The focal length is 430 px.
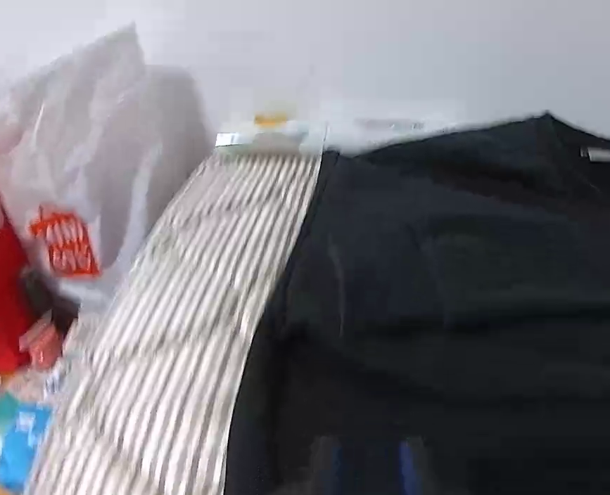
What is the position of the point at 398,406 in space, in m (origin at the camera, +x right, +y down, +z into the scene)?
(0.047, 0.081, 0.206)

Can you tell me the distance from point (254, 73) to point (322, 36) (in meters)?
0.086

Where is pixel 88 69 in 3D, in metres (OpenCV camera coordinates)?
(-0.222, -0.189, 0.374)

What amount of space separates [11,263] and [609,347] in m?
0.613

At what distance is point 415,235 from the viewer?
30.8 centimetres

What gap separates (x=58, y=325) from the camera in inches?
19.33

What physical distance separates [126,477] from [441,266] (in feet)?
0.757

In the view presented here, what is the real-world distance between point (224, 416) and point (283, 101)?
36.5cm

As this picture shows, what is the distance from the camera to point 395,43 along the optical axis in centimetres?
42.1

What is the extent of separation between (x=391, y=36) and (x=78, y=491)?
47.1cm

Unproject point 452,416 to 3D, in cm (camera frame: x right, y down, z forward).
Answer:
(7.5, 8.5, 19.8)

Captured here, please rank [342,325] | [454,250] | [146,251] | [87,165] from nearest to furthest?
1. [342,325]
2. [454,250]
3. [146,251]
4. [87,165]

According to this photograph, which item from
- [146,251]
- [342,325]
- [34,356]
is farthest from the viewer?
[34,356]

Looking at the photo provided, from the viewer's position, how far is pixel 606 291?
0.256m

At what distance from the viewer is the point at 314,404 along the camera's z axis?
0.212 meters

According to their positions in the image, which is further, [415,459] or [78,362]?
[78,362]

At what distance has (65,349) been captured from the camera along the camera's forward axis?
0.465 metres

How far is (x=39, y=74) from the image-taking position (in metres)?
0.348

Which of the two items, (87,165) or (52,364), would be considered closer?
(87,165)

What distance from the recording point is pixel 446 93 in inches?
17.25

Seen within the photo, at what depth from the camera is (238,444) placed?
0.192 meters

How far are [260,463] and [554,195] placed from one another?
36.3 centimetres

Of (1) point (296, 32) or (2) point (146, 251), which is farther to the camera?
(1) point (296, 32)
